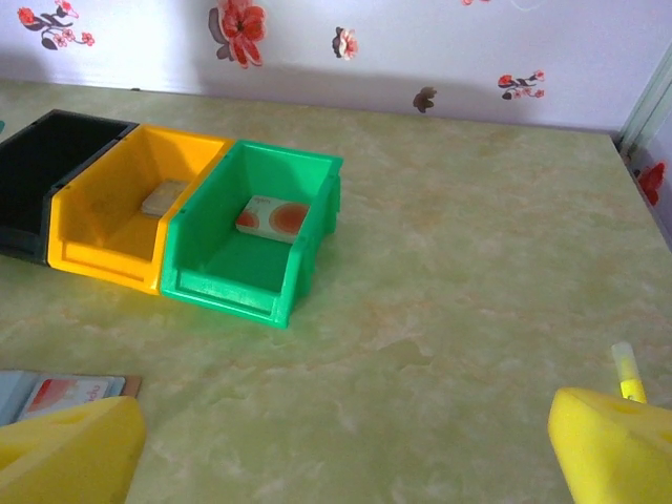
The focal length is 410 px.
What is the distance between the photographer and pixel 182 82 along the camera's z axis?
26.51 inches

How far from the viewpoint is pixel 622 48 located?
0.54 metres

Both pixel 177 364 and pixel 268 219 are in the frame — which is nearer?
pixel 177 364

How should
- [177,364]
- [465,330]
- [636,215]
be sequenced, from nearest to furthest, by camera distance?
[177,364] < [465,330] < [636,215]

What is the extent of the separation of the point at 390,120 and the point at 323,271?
0.32 metres

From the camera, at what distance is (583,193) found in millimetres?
516

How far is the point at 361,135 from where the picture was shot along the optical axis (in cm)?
60.1

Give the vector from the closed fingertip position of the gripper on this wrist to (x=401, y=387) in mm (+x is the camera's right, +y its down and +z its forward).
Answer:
(50, 76, 246)

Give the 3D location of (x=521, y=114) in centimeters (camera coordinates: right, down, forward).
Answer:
(28.2, -21.3, 62.8)

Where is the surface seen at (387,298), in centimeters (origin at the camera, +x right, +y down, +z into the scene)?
(4.8, 4.5, 40.1)

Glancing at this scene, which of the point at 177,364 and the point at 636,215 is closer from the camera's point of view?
the point at 177,364

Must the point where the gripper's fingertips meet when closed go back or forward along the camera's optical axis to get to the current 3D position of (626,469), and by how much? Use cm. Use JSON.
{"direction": "back", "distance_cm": 2.3}

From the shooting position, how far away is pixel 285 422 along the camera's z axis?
0.32 m

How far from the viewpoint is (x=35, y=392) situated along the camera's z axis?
322 mm

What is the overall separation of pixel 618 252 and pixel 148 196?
0.54 meters

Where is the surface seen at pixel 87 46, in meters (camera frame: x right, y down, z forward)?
(-0.406, -0.333, 0.654)

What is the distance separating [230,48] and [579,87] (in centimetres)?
52.1

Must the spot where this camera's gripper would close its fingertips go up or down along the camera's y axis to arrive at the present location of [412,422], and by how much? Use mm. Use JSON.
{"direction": "down", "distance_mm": 97}

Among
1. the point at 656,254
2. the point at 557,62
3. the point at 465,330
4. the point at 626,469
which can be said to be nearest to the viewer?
the point at 626,469

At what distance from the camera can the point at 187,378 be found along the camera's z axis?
0.34m

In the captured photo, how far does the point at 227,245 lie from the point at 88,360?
166 millimetres

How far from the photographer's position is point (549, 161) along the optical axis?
1.850 ft

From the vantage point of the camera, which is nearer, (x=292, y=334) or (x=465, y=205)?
(x=292, y=334)

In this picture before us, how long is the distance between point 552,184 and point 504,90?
0.572 ft

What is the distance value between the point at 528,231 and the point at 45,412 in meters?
0.49

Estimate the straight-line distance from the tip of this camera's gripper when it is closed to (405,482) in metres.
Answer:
0.24

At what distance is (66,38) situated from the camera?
0.65 meters
